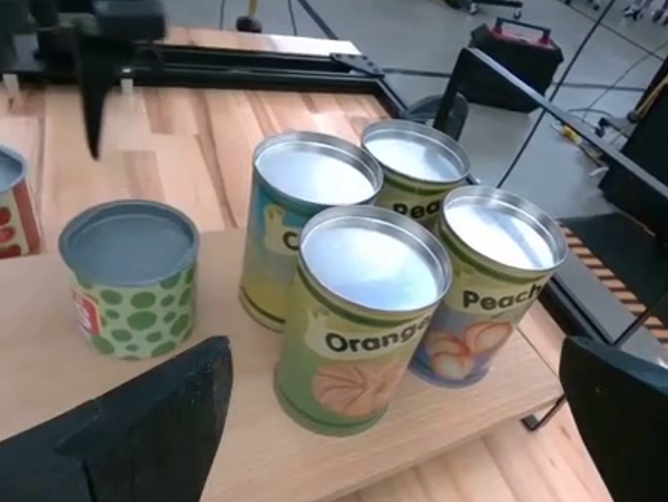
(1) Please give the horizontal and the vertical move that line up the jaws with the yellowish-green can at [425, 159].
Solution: Right 2.9 cm, up 1.1 cm.
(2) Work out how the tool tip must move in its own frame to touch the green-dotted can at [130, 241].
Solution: Left 12.8 cm, down 2.2 cm, forward 14.8 cm.
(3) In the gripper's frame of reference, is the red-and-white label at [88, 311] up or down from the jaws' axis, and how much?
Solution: Down 5.1 cm.
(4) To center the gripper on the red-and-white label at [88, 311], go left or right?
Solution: Left.
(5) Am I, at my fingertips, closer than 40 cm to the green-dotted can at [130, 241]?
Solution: Yep.
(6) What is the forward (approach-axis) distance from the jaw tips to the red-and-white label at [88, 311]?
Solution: About 12.6 cm.
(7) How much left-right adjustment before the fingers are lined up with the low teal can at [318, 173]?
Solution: Left 3.1 cm.
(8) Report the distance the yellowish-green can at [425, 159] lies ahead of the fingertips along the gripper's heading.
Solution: About 20.7 cm.
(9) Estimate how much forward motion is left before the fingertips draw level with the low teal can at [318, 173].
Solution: About 16.5 cm.
